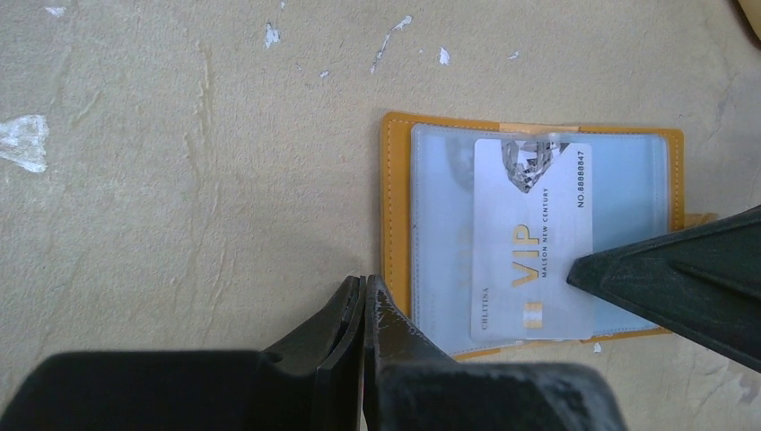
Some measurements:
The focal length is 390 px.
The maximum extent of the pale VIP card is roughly 8.5 cm.
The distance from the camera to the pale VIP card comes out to 16.5 cm.
